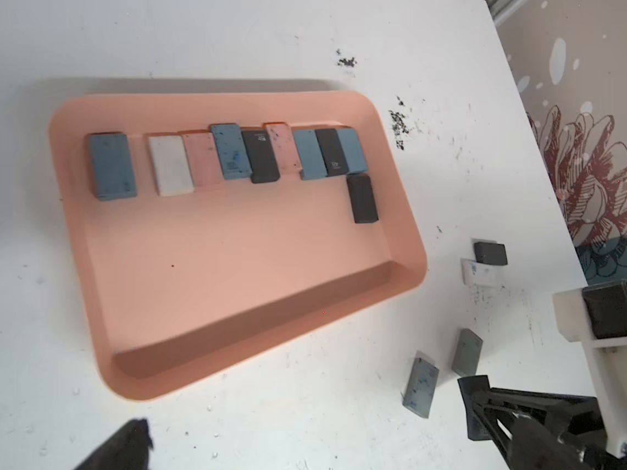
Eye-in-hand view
Q1. If you cut the photo vertically between the blue eraser near (236, 167) and the dark eraser near (360, 190), would the dark eraser near (360, 190) be on the right-hand piece?
A: no B: yes
A1. B

Q2. Does moving the blue-stained grey eraser near (107, 147) to the image centre require decreasing its x-coordinate?
A: no B: yes
A2. A

Q3. Should a rope on the blue-stained grey eraser near (107, 147) be pulled rightwards to centre it in the frame?
A: yes B: no
A3. A

Q4. Which direction would be a mistaken instruction for sliding from the dark eraser near (360, 190) over to the blue eraser near (236, 167) in this image, left or right?
A: left B: right
A4. B

